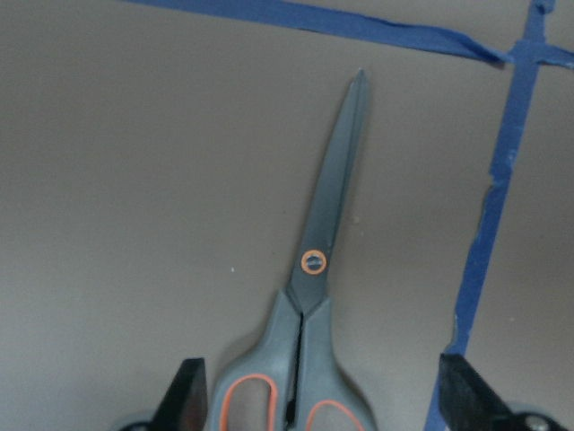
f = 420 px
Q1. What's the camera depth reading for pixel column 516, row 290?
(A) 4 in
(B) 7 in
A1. (B) 7 in

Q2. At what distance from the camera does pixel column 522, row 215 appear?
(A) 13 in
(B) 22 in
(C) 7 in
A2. (C) 7 in

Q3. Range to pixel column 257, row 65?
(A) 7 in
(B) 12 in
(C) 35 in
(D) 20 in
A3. (A) 7 in

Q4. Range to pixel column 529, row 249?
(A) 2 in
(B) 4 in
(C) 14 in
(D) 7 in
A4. (D) 7 in

